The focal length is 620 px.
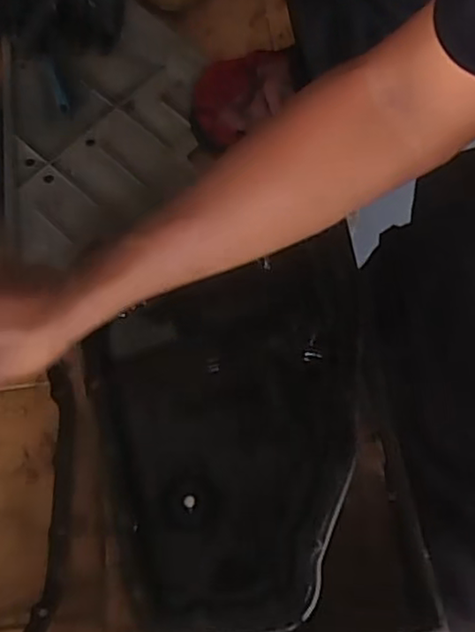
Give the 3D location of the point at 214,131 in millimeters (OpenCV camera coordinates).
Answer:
(-25, -204, 661)

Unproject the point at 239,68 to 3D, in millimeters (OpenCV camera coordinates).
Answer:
(3, -288, 683)

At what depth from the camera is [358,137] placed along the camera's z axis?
38.3 centimetres

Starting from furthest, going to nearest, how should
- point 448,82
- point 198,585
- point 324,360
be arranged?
point 324,360 → point 198,585 → point 448,82

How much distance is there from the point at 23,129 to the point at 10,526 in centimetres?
38.7

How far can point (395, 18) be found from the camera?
747mm

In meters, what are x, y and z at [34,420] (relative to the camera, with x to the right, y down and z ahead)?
(-0.184, 0.089, 0.588)

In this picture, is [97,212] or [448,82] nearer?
[448,82]

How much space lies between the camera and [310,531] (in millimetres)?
566

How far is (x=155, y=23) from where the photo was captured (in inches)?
27.36

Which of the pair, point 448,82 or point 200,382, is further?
point 200,382

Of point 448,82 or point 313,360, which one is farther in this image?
point 313,360

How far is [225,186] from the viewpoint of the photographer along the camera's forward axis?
16.06 inches

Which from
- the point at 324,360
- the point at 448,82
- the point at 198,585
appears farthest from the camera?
the point at 324,360

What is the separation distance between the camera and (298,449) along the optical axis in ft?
1.952

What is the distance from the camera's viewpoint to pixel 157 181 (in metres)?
0.639

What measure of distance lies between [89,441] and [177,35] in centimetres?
46.7

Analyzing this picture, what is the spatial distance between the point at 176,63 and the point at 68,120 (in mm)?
142

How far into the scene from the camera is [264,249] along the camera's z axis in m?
0.441

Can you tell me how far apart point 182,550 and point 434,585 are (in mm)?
198

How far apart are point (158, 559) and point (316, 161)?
0.351 m

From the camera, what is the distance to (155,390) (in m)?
0.606

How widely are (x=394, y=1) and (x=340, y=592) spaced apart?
64.1 centimetres
